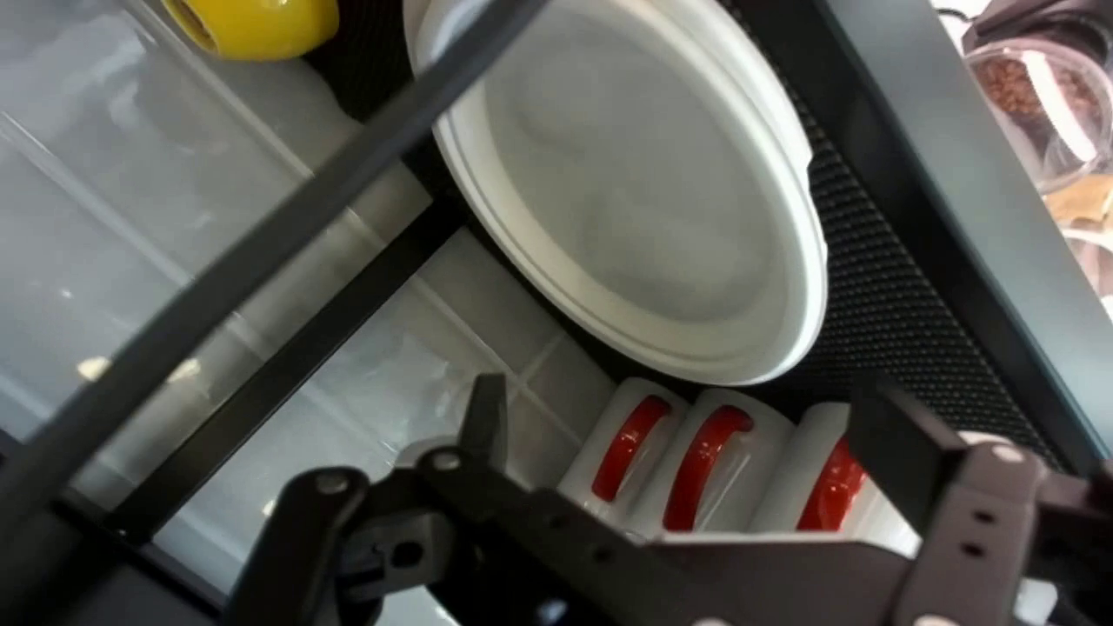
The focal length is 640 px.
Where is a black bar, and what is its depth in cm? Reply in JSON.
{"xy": [296, 374], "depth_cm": 43.7}
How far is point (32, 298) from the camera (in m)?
0.38
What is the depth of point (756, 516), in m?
0.34
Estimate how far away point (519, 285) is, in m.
0.52
